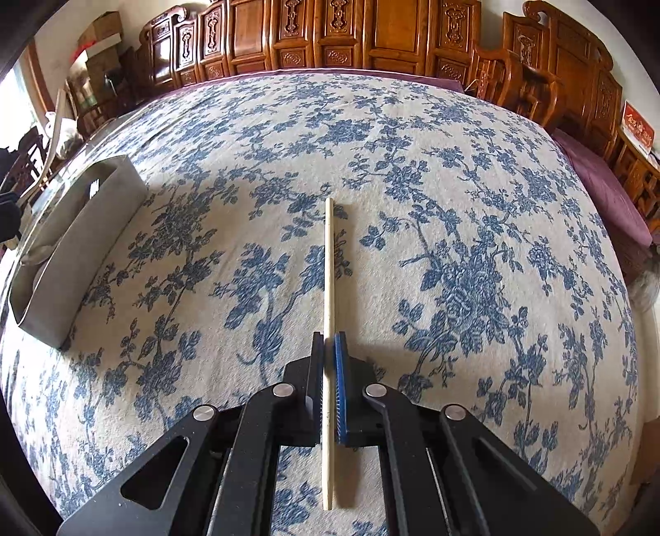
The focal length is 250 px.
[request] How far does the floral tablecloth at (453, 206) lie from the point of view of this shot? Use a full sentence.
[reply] The range from the camera to the floral tablecloth at (453, 206) is 18.1 centimetres.
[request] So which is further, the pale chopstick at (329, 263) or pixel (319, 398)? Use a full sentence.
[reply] Of the two, the pale chopstick at (329, 263) and pixel (319, 398), the farther is the pale chopstick at (329, 263).
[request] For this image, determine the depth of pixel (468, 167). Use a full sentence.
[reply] The image puts pixel (468, 167) at a depth of 21.2 centimetres.
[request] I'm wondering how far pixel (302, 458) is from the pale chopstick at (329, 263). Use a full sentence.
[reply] In the real scene, the pale chopstick at (329, 263) and pixel (302, 458) are separated by 11.1 centimetres, point to point.
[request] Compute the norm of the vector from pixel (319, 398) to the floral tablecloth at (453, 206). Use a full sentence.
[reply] From pixel (319, 398) to the floral tablecloth at (453, 206) it is 17.5 centimetres.
